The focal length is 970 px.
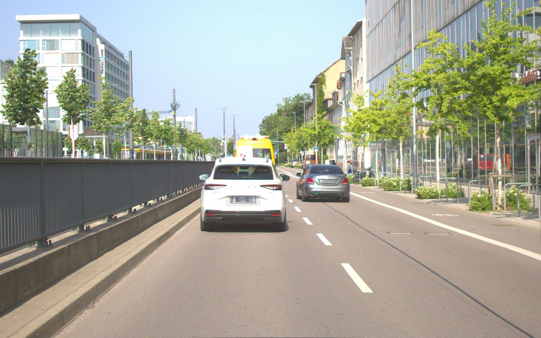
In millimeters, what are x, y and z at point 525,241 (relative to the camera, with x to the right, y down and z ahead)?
(5017, 1478, 18887)

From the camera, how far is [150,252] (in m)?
14.6

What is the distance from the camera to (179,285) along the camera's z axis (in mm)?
11777

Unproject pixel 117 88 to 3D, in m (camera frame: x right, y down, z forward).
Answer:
(-9.39, -4.78, 59.89)

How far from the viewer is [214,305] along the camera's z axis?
1018cm

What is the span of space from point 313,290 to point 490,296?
205 cm

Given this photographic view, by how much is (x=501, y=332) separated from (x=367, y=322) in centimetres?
124

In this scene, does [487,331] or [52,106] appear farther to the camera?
[52,106]

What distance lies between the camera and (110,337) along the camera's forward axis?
8.27 meters

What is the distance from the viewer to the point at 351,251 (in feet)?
53.4

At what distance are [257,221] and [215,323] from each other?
10471mm

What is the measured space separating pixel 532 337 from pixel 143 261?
6544 millimetres

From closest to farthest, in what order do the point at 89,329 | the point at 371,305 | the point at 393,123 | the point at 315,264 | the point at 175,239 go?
the point at 89,329 → the point at 371,305 → the point at 315,264 → the point at 175,239 → the point at 393,123

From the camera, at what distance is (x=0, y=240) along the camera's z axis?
8.81 meters

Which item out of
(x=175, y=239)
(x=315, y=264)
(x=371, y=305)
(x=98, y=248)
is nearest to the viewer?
(x=371, y=305)

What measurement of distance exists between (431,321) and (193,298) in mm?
2748

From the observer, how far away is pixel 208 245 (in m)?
17.3

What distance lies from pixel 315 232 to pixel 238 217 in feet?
6.36

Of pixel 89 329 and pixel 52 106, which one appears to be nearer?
pixel 89 329

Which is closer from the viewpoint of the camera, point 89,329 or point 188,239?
point 89,329

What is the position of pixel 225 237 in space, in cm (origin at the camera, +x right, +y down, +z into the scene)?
(-86, 142, 1925)

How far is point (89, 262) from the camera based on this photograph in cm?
1212

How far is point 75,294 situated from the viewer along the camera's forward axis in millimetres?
9774
